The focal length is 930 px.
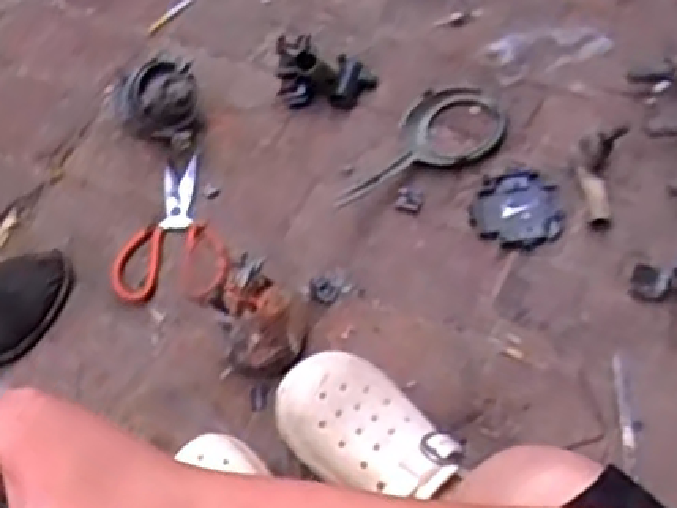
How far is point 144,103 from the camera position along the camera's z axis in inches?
41.50

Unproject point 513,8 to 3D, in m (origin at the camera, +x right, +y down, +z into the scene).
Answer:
(0.223, -0.312, 1.178)

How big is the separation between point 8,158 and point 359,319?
19.27 inches

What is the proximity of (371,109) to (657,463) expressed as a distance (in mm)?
491

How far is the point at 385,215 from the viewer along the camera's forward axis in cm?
104.1

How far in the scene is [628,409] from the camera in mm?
918

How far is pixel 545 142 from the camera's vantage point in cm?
107.0

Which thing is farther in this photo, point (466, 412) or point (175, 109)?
point (175, 109)

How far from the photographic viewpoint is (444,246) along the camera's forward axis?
1031mm

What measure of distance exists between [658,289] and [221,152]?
0.502m

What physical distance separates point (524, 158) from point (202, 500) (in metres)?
0.809

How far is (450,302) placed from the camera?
1000 millimetres

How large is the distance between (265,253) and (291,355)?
123mm

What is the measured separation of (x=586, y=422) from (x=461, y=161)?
32.4 cm

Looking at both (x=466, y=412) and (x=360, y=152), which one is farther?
(x=360, y=152)

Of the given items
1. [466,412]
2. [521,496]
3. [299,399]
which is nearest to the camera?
[521,496]

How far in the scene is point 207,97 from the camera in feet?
3.651

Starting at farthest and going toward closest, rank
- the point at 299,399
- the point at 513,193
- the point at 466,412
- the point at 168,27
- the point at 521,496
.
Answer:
the point at 168,27, the point at 513,193, the point at 466,412, the point at 299,399, the point at 521,496

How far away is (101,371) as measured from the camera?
3.314 feet

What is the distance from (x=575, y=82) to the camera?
1112mm

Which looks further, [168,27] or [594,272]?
[168,27]

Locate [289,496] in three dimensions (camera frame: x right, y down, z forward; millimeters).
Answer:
(-17, 86, 334)

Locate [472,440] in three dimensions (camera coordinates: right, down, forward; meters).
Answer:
(0.133, 0.185, 0.930)
